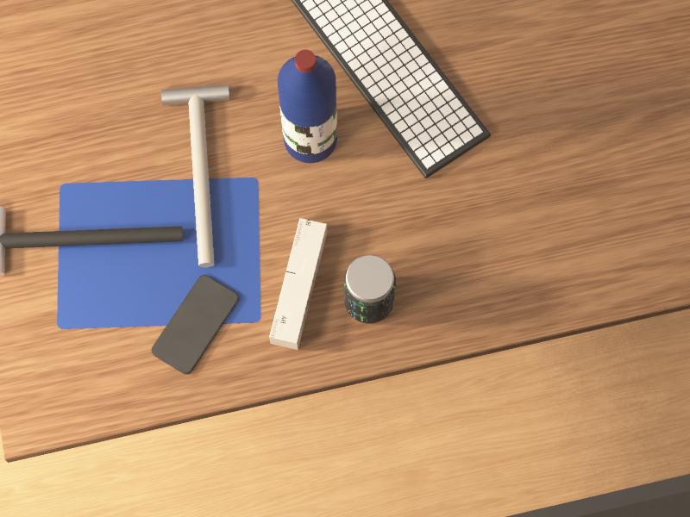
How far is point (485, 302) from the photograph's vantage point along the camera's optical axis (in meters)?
2.574

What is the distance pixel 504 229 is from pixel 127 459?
3.804 ft

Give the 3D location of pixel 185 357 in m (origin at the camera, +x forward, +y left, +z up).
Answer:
(2.540, 0.249, -0.154)

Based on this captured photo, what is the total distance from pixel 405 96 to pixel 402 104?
0.016 m

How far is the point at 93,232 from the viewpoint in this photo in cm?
258.5

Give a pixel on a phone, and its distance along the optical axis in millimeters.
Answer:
(195, 324), 2556 millimeters

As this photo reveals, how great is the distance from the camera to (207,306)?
2.565 m

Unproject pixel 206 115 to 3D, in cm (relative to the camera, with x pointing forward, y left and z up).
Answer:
(267.2, 22.8, 23.6)

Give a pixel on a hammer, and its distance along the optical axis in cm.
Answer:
[199, 157], 262.2 cm

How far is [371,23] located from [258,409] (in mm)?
1041

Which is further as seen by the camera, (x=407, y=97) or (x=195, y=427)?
(x=195, y=427)

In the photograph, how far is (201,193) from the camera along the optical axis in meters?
2.603

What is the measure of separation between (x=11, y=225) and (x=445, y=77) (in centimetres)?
74.5

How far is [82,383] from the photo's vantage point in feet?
8.325

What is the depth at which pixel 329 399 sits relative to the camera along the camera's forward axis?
11.266 ft

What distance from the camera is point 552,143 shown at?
265.5 cm

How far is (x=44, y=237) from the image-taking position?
258.2cm

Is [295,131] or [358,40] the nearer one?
[295,131]

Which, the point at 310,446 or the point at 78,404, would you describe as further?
the point at 310,446
